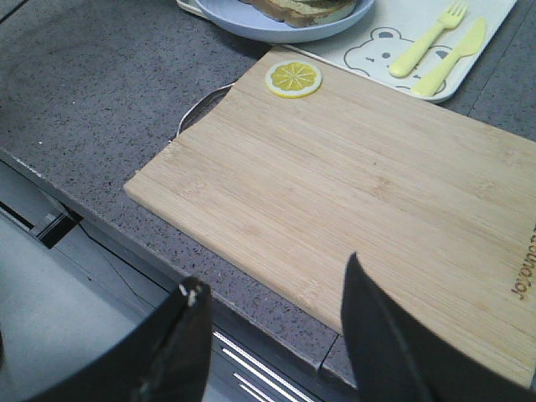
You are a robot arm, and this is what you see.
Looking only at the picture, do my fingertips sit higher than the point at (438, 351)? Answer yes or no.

yes

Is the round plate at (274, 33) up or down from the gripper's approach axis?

up

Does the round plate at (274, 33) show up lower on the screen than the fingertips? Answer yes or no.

no

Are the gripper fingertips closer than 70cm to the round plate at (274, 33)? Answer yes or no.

yes

